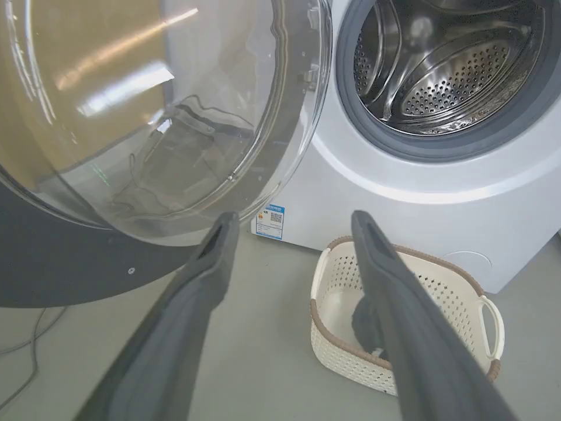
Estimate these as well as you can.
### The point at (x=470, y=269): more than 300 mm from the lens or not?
yes

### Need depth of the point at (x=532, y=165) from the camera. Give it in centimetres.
44.0 cm

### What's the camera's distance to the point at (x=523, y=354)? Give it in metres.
0.549 m

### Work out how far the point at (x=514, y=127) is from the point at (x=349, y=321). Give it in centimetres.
46.3 cm

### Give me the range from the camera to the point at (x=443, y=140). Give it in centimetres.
48.8 cm

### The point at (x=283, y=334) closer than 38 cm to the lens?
no

